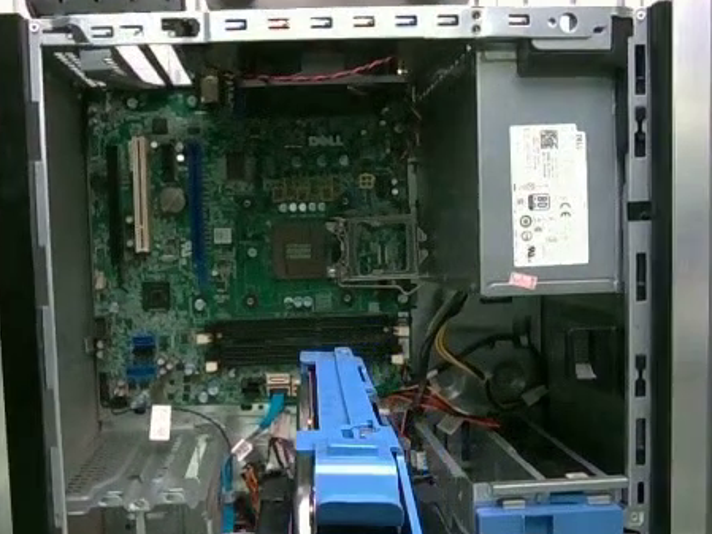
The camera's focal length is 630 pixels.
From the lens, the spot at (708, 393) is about 0.55 meters away.
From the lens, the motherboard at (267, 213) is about 0.48 meters away.
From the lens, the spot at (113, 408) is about 0.47 meters away.
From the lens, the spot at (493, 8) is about 0.33 meters away.
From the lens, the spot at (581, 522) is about 0.36 meters away.
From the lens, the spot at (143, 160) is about 0.45 meters away.
